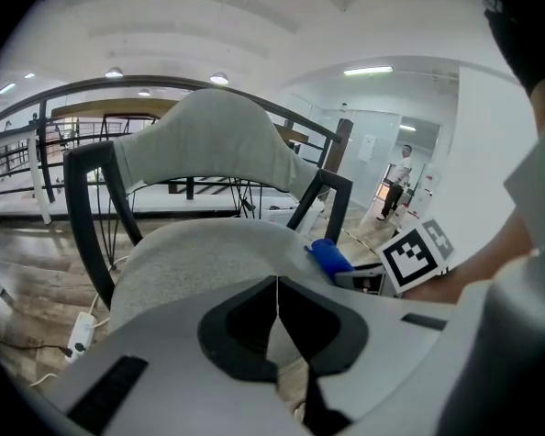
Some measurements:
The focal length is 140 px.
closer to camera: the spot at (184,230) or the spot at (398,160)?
The spot at (184,230)
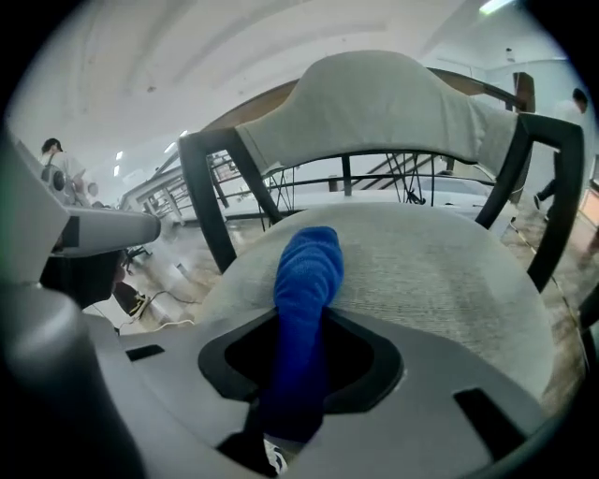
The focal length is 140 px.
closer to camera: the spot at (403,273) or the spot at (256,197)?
The spot at (403,273)
